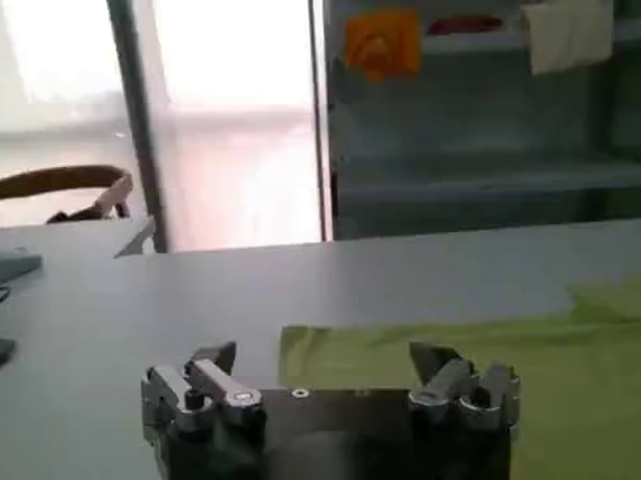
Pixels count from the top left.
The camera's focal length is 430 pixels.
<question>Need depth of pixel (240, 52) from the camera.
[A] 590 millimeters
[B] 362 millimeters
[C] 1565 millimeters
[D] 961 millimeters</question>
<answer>[C] 1565 millimeters</answer>
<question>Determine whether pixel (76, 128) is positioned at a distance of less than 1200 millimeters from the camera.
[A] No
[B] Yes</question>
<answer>[A] No</answer>
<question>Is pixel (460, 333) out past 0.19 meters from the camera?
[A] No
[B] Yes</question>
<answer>[B] Yes</answer>
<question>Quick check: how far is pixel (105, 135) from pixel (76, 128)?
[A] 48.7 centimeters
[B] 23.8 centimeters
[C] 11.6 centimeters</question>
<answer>[C] 11.6 centimeters</answer>
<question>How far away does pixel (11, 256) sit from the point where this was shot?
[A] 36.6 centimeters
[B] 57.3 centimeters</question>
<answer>[B] 57.3 centimeters</answer>
